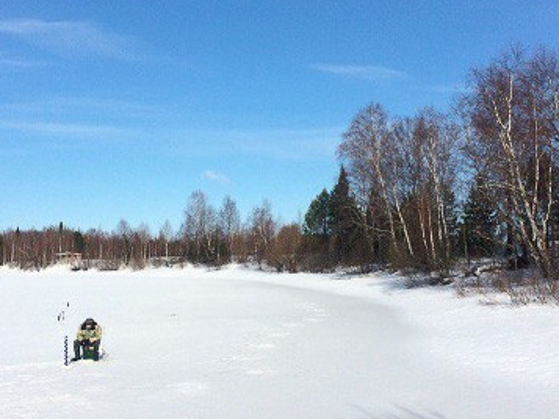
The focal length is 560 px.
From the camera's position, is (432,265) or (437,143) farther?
(437,143)

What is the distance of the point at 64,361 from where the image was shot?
13.5 metres

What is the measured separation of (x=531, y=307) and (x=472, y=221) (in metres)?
21.8

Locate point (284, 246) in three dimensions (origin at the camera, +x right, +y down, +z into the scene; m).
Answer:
(0.58, 4.17, 64.25)

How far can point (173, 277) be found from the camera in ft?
223

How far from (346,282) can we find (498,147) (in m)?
21.5

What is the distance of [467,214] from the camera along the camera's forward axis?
4014cm

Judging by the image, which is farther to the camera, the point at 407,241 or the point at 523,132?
the point at 407,241

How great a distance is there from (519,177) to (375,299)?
505 inches

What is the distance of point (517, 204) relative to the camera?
23.2 m

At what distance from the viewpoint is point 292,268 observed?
61048 mm

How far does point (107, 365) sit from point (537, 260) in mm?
15983

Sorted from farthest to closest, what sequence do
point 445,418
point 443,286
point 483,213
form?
point 483,213 → point 443,286 → point 445,418

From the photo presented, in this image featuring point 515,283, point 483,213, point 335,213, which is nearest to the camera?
point 515,283

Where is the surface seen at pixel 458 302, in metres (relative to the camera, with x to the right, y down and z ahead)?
(7.33, 3.81, 23.16)

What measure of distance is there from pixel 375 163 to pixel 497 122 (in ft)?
58.8

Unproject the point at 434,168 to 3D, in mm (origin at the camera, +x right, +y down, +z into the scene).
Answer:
(10086, -2699, 36488)

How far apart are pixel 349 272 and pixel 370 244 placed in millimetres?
4436

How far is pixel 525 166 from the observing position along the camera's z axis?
25047 mm

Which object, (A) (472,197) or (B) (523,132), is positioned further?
(A) (472,197)

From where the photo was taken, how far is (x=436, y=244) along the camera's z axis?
35.5 metres

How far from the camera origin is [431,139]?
37.3 meters

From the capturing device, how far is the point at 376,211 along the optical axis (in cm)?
4601
